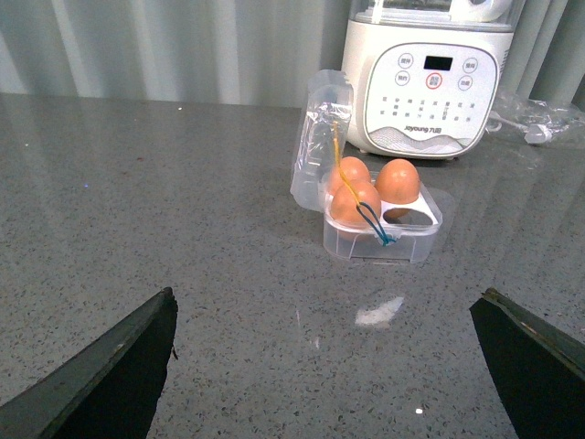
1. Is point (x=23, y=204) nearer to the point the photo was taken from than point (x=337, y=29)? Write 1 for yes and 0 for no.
1
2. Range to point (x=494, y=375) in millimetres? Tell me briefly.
The z-distance from the camera to point (x=494, y=375) is 93mm.
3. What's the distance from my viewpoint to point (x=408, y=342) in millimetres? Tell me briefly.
Along the camera's viewing axis, point (x=408, y=342) is 248mm out.
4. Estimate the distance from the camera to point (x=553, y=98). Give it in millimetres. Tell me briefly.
From the lens, point (x=553, y=98) is about 694mm away.
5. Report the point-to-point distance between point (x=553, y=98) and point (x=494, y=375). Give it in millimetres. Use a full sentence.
In the real scene, point (x=553, y=98) and point (x=494, y=375) are separated by 802mm, point to point.
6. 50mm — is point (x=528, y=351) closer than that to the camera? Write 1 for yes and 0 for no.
0
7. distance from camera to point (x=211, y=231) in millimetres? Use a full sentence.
From the look of it, point (x=211, y=231) is 350mm from the camera.
